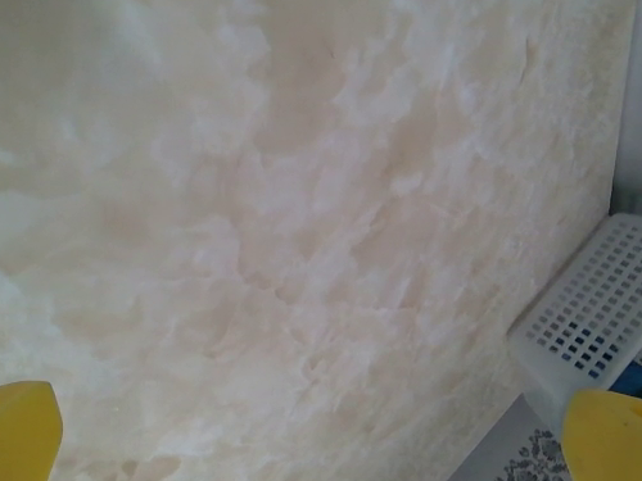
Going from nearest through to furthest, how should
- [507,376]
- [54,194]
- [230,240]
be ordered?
[54,194]
[230,240]
[507,376]

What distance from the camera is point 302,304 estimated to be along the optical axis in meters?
0.271

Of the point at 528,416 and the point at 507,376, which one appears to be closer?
the point at 507,376

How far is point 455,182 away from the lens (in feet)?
1.015

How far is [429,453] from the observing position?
0.594 metres

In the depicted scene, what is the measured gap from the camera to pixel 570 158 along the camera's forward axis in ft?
1.346

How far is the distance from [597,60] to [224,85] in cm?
29.7

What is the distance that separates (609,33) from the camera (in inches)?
13.42

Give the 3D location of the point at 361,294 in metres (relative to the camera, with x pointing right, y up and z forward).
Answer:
(0.024, -0.032, 0.305)

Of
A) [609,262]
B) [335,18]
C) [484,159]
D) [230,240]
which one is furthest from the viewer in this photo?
[609,262]

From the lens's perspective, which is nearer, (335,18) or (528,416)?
(335,18)

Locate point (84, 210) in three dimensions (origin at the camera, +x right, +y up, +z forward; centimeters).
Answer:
(-7.8, 1.0, 16.3)

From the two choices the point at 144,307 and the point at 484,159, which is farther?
the point at 484,159

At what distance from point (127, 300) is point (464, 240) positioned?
0.242 meters

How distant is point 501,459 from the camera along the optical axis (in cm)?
78.2

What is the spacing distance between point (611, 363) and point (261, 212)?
397 mm

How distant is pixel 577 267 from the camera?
1.765ft

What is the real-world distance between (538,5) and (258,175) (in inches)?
7.35

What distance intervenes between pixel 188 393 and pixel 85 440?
49mm

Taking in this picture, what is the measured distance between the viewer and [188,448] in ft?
0.889

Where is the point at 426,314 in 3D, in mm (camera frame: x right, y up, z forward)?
(80, -56, 384)

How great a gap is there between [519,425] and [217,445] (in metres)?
0.647

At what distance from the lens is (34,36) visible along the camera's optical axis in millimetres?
128
